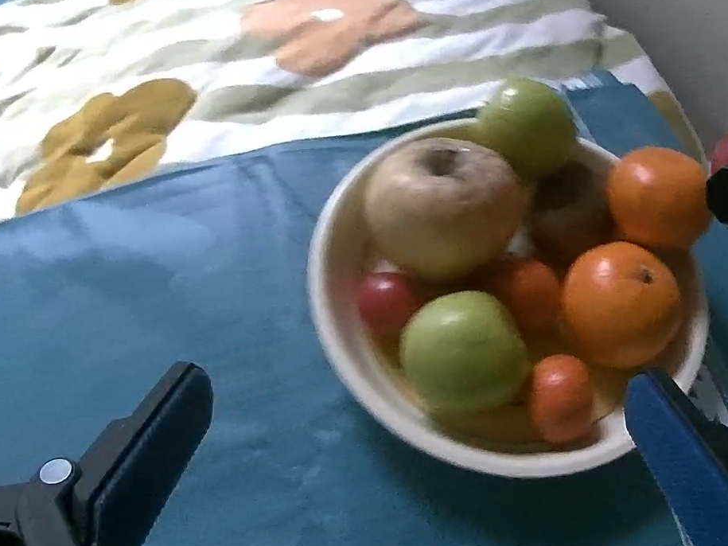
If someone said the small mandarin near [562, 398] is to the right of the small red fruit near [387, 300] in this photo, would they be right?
yes
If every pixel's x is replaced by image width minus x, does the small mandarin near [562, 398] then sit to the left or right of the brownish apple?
left
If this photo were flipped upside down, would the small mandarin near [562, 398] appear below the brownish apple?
no
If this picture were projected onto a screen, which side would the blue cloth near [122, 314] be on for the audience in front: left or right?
left
